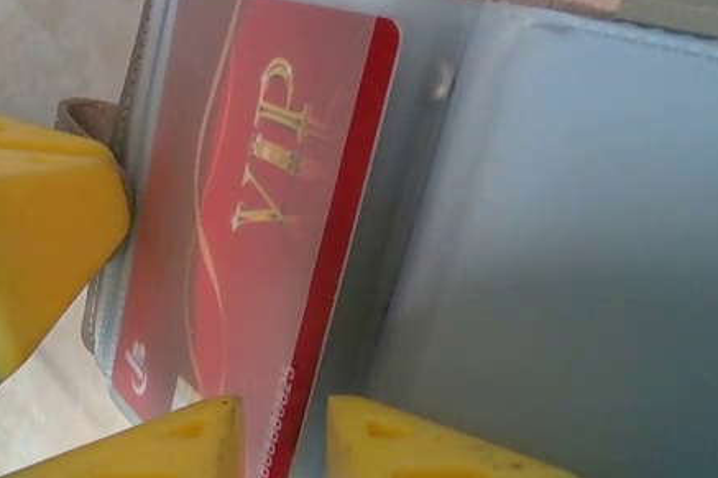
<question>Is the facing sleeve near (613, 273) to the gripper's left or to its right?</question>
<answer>right</answer>
